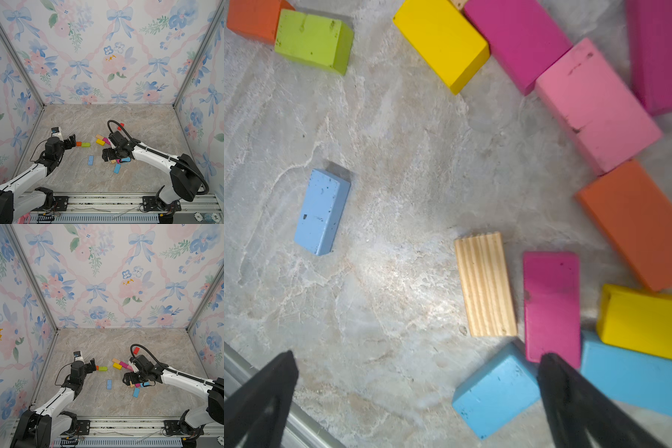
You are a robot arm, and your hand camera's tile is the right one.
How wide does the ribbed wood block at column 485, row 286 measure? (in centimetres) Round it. 3 centimetres
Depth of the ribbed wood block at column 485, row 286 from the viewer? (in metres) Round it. 0.16 metres
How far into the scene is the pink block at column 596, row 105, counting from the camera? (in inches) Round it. 5 inches
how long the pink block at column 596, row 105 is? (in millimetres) 61 millimetres
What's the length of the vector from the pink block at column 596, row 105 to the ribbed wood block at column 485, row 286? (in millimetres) 111 millimetres
